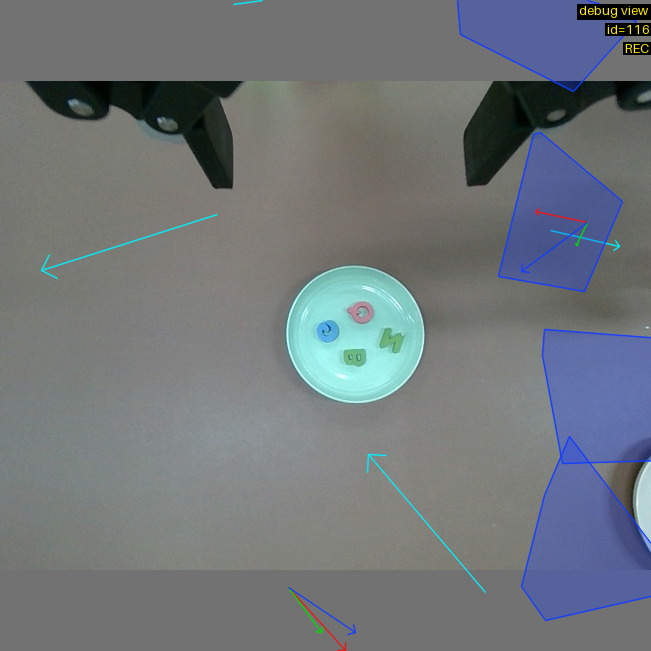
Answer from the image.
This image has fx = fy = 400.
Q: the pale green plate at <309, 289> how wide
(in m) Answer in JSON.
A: {"value_m": 0.199}
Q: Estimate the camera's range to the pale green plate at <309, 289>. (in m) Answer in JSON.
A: {"value_m": 0.575}
